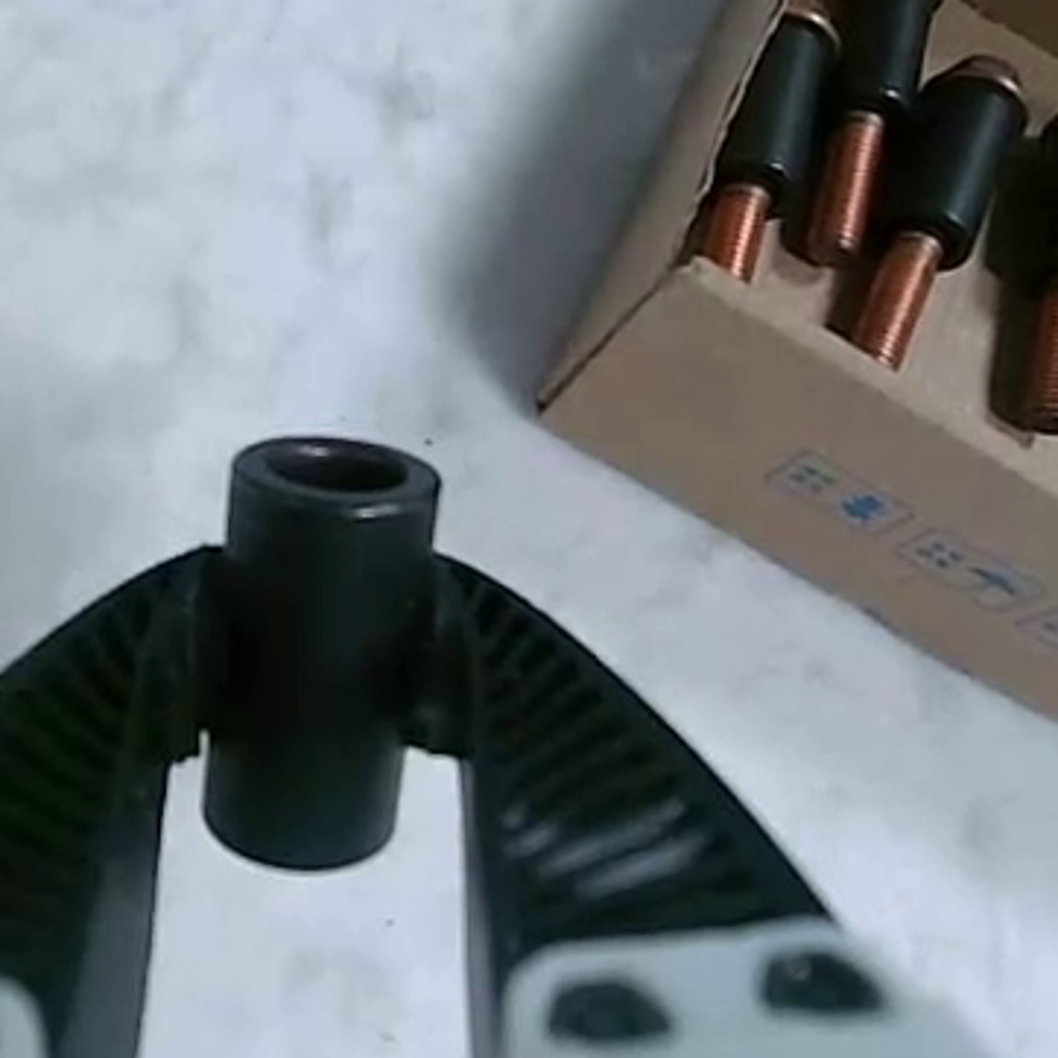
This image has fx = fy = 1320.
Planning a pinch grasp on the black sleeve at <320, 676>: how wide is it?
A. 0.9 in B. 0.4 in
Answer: A.
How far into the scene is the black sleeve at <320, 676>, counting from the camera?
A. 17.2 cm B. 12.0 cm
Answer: B.
